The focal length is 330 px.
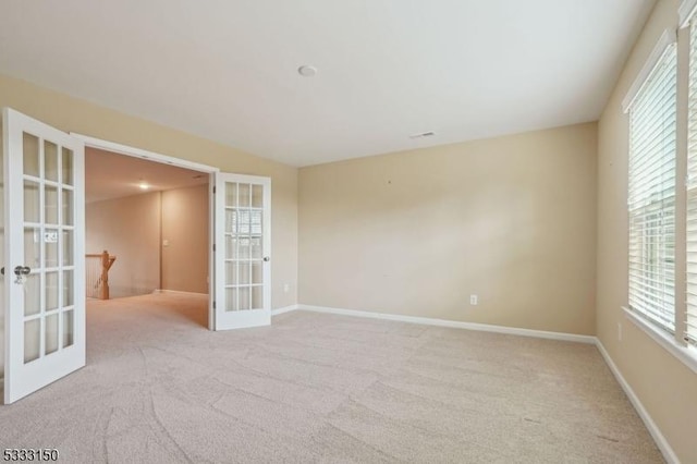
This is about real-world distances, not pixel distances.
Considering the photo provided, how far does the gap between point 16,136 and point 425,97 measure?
330 centimetres

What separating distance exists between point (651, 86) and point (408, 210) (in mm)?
3037

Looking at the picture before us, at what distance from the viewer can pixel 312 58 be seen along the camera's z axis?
2.45 meters

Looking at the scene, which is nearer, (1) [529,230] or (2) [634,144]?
(2) [634,144]

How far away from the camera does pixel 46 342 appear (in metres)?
2.72

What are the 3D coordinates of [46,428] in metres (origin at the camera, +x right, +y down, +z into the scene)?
(-1.90, 1.24, 2.05)

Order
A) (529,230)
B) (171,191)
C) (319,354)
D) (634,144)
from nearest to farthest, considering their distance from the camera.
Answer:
(634,144), (319,354), (529,230), (171,191)

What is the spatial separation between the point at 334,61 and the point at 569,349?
3.76m

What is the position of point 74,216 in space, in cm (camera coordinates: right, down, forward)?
(-254, -15, 303)

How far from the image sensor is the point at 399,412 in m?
2.26

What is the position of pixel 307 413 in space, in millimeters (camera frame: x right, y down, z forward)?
(-281, 1246, 2242)

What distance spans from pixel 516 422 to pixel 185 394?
2386 mm

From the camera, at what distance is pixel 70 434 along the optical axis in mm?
1999

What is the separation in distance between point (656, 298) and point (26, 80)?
16.3ft

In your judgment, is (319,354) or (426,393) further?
(319,354)

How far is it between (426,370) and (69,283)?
3.36 meters

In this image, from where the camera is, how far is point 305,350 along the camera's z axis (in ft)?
11.7

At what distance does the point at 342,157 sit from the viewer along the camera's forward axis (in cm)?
532

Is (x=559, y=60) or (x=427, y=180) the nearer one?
(x=559, y=60)

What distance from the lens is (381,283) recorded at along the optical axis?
507 centimetres

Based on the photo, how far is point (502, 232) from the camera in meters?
4.21

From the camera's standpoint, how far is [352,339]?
13.0 ft

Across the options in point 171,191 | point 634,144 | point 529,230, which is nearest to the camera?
point 634,144
